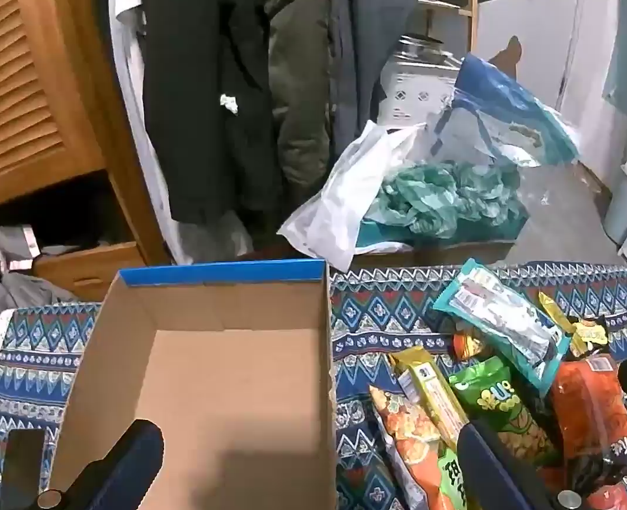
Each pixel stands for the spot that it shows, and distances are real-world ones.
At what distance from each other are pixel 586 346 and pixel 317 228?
43.7 centimetres

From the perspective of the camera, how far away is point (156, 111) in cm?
51.1

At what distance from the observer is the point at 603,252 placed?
1.07 metres

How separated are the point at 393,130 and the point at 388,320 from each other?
0.51 metres

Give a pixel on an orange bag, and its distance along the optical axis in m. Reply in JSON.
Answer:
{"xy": [419, 452], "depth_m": 0.242}

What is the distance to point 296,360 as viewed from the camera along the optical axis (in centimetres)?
38.2

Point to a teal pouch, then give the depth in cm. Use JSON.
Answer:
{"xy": [504, 323], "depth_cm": 34.0}

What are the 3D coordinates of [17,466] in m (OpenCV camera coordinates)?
(-0.372, 0.240, 0.274)

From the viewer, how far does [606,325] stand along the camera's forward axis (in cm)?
38.0

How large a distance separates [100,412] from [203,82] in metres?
0.47

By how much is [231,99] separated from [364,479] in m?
0.56

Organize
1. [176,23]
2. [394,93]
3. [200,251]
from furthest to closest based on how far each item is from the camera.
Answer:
[200,251] > [394,93] > [176,23]

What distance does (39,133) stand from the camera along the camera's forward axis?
1.763 feet

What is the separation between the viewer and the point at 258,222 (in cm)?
88.7

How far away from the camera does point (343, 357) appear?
37.1cm

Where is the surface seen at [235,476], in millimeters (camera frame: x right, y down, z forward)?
(-75, 207, 290)

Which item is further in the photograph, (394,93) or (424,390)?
(394,93)

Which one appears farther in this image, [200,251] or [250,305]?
[200,251]

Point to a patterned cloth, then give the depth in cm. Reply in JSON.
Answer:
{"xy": [369, 299], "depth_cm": 42.1}

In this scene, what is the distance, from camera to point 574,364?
29.7 cm

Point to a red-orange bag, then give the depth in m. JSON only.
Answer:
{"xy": [590, 423], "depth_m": 0.239}

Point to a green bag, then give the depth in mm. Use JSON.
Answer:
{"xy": [499, 405], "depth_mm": 291}

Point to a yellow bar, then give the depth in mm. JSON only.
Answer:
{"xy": [431, 393], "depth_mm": 315}
